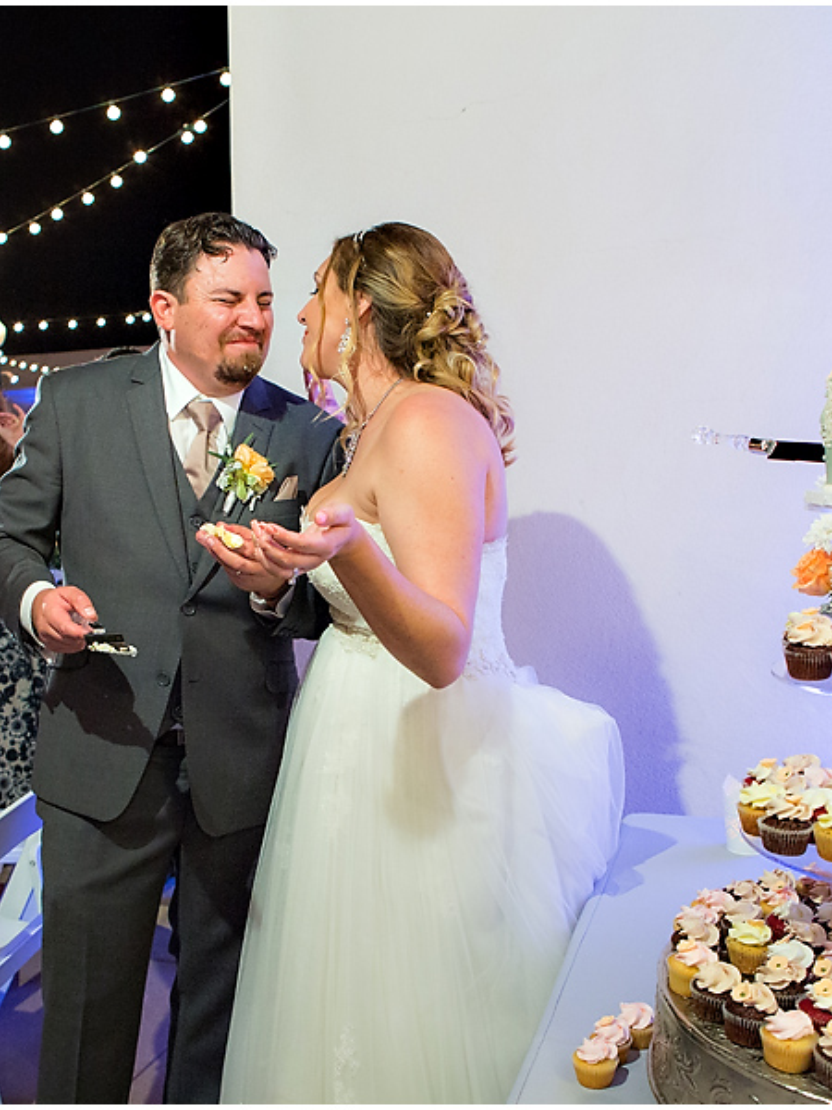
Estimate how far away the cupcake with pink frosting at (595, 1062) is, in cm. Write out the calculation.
Opposite edges: (595, 1035), (595, 1090)
True span ~ 7.5 cm
Apparent span = 1090 - 1035 = 55 px
Focal length ~ 1060 px
Distance = focal length * true span / apparent span = 1060 * 7.5 / 55 = 144.5 cm
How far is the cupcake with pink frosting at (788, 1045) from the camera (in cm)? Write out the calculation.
Opposite edges: (794, 1009), (794, 1074)
True span ~ 8.0 cm
Apparent span = 1074 - 1009 = 65 px
Distance = focal length * true span / apparent span = 1060 * 8.0 / 65 = 130.5 cm
